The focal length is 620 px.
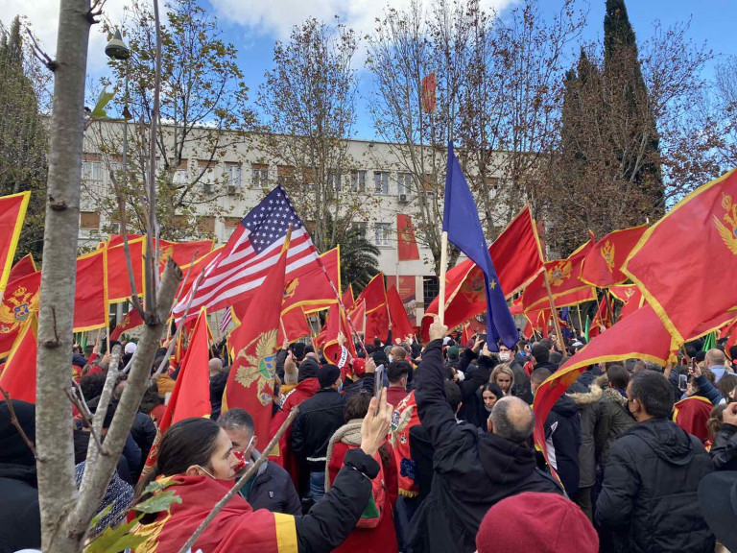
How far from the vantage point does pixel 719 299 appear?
419cm

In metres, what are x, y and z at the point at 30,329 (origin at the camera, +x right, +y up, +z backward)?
(-2.44, -0.38, -4.45)

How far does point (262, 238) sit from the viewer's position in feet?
21.2

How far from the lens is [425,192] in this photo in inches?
914

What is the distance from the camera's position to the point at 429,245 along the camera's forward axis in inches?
939

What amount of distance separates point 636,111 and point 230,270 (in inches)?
887

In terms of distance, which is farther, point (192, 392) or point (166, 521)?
point (192, 392)

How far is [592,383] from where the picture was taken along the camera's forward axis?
18.4ft

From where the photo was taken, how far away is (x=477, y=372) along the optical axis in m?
6.36

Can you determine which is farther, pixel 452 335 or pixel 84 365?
pixel 452 335

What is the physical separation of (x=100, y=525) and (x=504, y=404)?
1890 millimetres

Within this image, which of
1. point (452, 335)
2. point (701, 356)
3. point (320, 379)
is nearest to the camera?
point (320, 379)

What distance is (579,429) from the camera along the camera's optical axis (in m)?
5.05

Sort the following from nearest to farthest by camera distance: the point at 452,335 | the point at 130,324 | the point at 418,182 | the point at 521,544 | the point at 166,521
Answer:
the point at 521,544 → the point at 166,521 → the point at 130,324 → the point at 452,335 → the point at 418,182

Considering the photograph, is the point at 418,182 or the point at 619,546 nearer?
the point at 619,546

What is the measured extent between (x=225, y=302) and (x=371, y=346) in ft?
14.9

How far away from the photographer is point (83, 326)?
8469mm

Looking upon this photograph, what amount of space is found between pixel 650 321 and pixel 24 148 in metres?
22.3

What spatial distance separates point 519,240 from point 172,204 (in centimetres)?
1482

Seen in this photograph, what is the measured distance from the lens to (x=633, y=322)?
462 centimetres

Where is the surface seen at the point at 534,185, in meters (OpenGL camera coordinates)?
(5.71, 3.13, -21.23)

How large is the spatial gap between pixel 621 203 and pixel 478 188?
5.69 meters

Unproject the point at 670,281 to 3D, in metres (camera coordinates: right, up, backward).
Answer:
(2.13, -0.04, -4.35)
